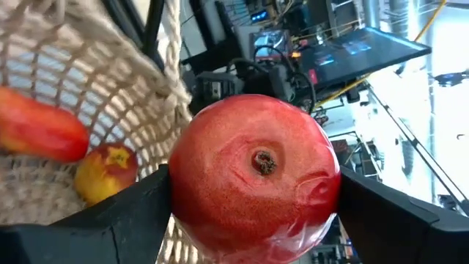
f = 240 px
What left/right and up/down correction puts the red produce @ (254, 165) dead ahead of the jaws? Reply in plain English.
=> 0.2 cm left and 1.5 cm up.
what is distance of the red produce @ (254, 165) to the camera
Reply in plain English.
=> It's about 8.6 cm away.
